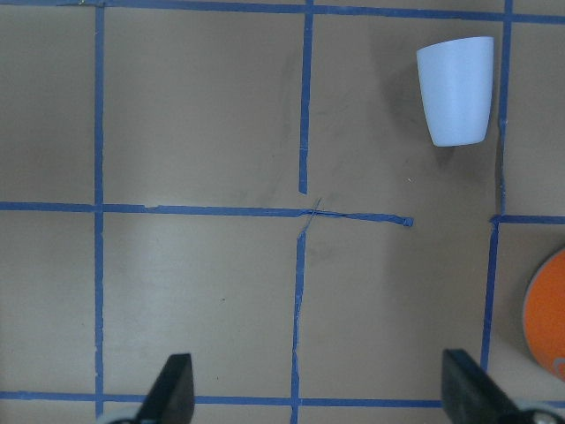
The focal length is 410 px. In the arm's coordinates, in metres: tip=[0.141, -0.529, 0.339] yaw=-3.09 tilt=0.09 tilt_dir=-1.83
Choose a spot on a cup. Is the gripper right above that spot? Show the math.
Cup: pixel (455, 66)
Going straight down, the gripper lands at: (289, 256)
Gap right in the picture ≈ 0.173 m
Gap up in the picture ≈ 0.200 m
Picture right, in the arm's axes = (cos(yaw), sin(yaw)) = (cos(-3.09), sin(-3.09)) = (-0.999, -0.052)
Picture up, in the arm's axes = (-sin(yaw), cos(yaw)) = (0.052, -0.999)
Move = gap right · picture right + gap up · picture up = 0.173 · (-0.999, -0.052) + 0.200 · (0.052, -0.999) = (-0.162, -0.209) m
Target = tip + move = (0.141, -0.529) + (-0.162, -0.209) = (-0.021, -0.738) m
Distance to move = √((-0.162)² + (-0.209)²) = 0.264 m
Lined up (within 0.02 m)? 0.264 ≥ 0.02, so no
